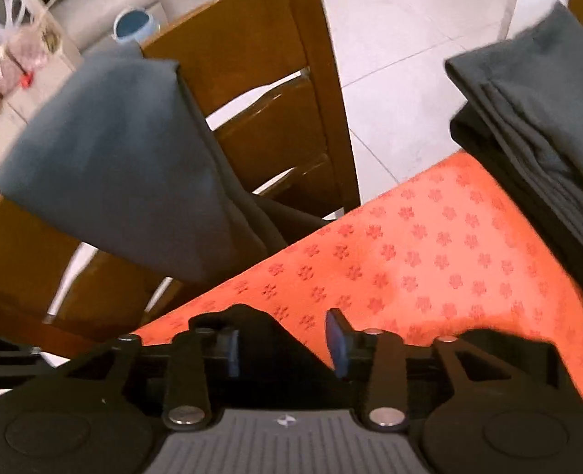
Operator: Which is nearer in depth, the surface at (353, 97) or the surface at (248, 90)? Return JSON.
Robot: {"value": "surface at (248, 90)"}
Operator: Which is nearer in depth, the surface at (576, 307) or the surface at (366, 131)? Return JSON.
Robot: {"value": "surface at (576, 307)"}
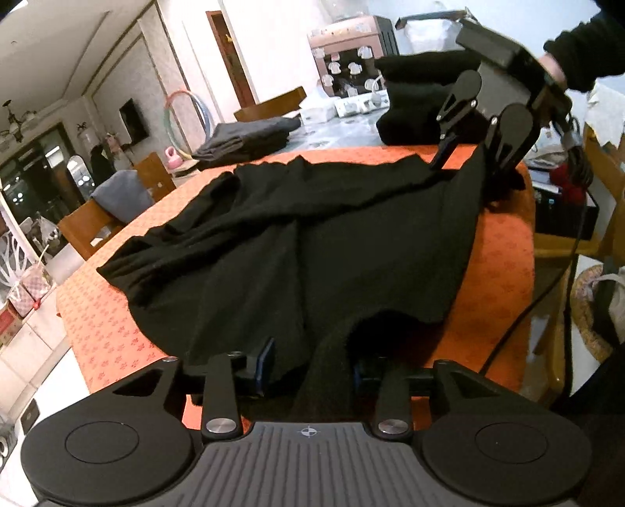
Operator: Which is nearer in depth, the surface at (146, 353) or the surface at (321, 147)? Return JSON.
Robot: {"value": "surface at (146, 353)"}
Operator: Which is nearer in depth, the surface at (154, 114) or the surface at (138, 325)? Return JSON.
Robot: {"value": "surface at (138, 325)"}
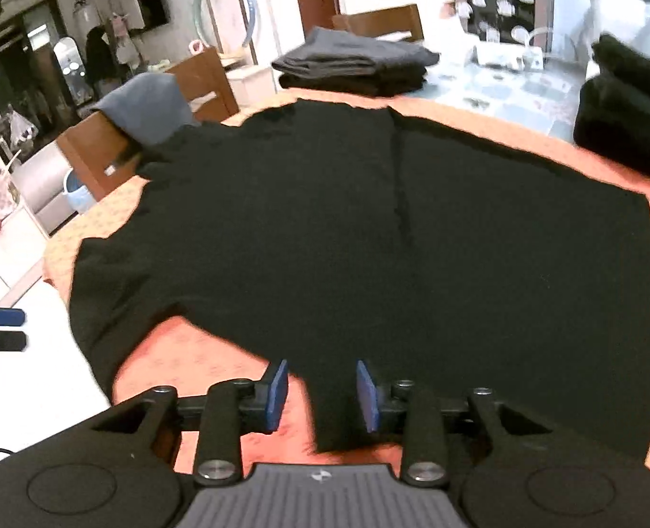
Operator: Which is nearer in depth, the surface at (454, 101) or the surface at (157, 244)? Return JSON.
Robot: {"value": "surface at (157, 244)"}
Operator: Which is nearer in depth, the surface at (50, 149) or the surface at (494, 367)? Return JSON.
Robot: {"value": "surface at (494, 367)"}
